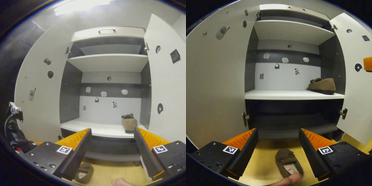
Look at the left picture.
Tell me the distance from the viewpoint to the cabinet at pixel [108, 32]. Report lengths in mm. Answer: Along the camera's viewing axis, the cabinet at pixel [108, 32] is 400 mm out.
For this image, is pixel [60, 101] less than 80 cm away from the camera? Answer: yes
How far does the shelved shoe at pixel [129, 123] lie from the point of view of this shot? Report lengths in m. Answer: The shelved shoe at pixel [129, 123] has a depth from the camera of 0.326 m.
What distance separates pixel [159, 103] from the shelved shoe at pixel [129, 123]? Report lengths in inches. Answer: The estimated distance from the shelved shoe at pixel [129, 123] to pixel [159, 103] is 6.9 in.
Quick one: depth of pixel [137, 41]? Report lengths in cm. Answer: The distance between the lens and pixel [137, 41] is 37.7 cm.
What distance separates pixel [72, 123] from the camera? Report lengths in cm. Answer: From where the picture was taken, pixel [72, 123] is about 51.3 cm away.
